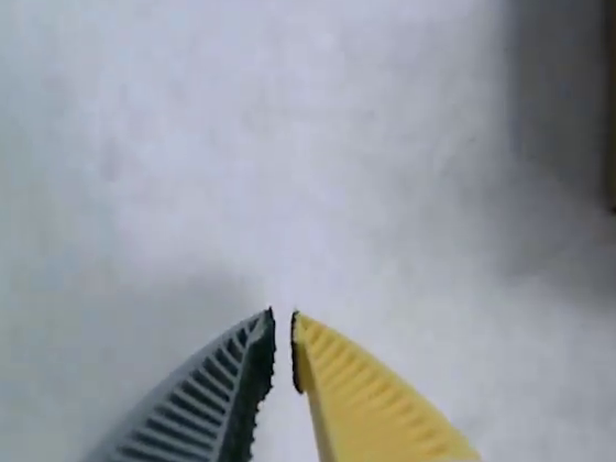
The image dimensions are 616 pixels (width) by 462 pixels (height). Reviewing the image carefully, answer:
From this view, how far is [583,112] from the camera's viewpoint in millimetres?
183

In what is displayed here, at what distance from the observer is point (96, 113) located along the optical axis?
18.7cm

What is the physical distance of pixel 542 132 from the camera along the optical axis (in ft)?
0.596

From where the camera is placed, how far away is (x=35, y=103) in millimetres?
188

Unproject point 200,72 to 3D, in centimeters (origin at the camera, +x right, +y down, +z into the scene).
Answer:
(-4.1, -6.0, 19.0)

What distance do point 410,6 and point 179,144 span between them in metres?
0.103

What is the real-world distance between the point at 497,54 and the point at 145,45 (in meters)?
0.133

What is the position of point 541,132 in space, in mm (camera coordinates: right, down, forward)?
(85, -36, 182)

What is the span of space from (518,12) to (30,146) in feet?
0.622

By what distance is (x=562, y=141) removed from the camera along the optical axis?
0.181 metres

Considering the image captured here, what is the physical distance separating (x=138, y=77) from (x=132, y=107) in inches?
0.47

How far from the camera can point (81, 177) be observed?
0.597 feet

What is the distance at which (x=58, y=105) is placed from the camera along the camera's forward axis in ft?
0.617

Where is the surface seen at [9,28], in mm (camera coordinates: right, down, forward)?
(-116, -79, 195)

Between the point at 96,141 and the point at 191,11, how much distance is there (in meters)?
0.062

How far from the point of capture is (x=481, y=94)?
18.5cm

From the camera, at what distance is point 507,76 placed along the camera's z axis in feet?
0.612

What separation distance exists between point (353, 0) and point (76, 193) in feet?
0.416
